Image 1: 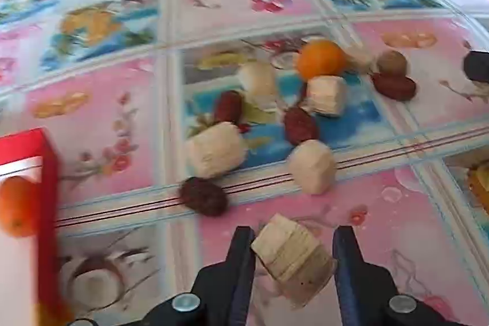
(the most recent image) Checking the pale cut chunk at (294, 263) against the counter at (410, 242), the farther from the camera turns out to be the counter.
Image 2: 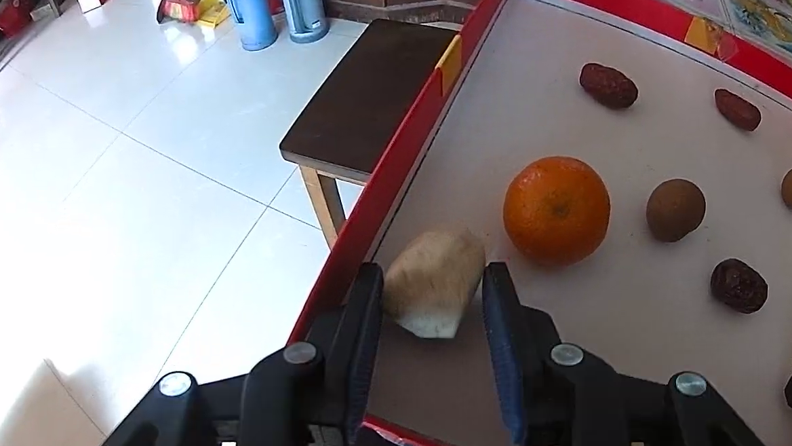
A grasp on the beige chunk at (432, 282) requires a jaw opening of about 24 millimetres.
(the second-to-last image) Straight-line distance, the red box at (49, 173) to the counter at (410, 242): 206 millimetres.
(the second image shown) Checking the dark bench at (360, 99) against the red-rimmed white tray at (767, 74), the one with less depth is the red-rimmed white tray.
